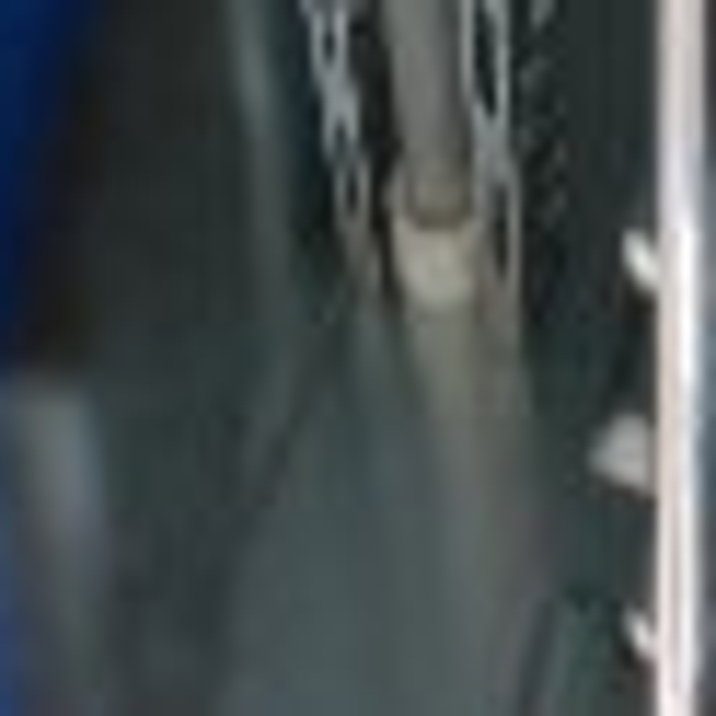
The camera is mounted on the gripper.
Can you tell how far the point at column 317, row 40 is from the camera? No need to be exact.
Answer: The point at column 317, row 40 sits about 0.21 m away.
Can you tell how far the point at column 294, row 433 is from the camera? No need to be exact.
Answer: The point at column 294, row 433 sits about 0.23 m away.
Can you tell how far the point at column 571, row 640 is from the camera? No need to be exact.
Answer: The point at column 571, row 640 sits about 0.20 m away.
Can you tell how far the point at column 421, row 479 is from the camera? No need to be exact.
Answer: The point at column 421, row 479 sits about 0.22 m away.
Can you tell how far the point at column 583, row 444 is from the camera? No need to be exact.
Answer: The point at column 583, row 444 sits about 0.22 m away.
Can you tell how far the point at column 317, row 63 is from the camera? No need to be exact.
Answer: The point at column 317, row 63 sits about 0.22 m away.
